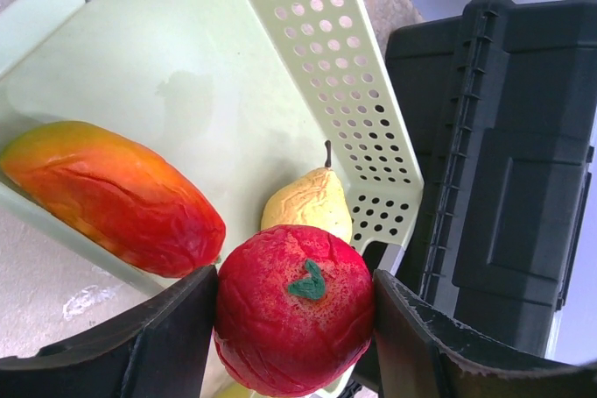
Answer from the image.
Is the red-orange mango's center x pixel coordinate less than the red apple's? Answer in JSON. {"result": "yes"}
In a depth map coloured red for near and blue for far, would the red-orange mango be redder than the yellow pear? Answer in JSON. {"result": "yes"}
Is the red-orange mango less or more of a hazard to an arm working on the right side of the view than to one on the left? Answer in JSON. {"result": "less"}
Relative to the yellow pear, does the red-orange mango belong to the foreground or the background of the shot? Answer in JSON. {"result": "the foreground"}
